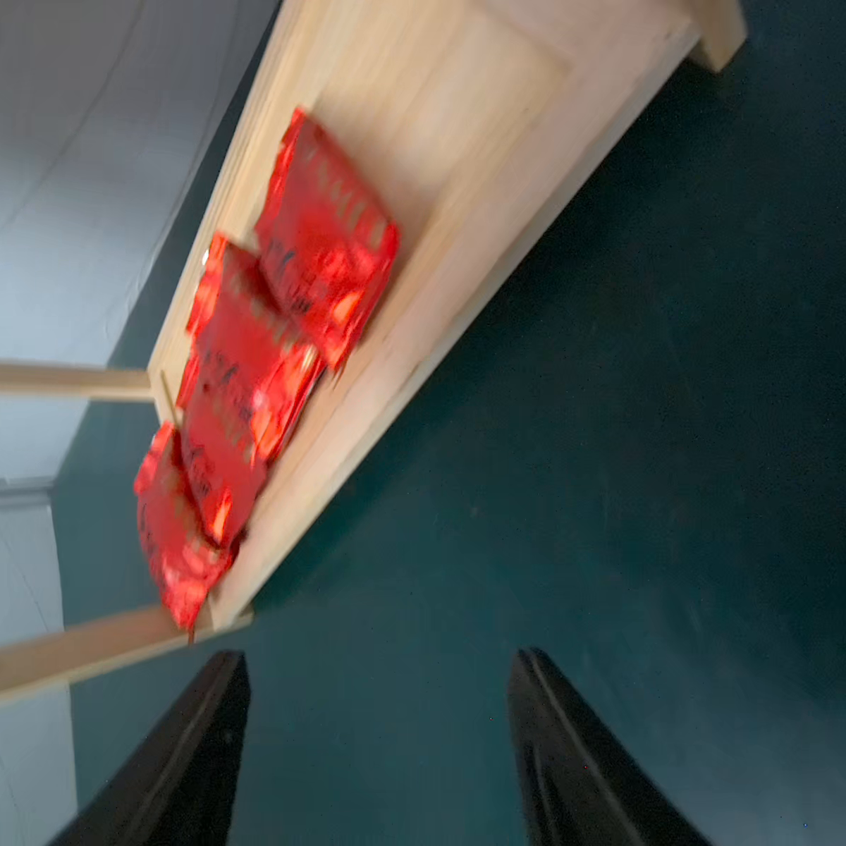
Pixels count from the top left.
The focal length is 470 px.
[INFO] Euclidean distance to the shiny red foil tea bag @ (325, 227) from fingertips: 12.8 centimeters
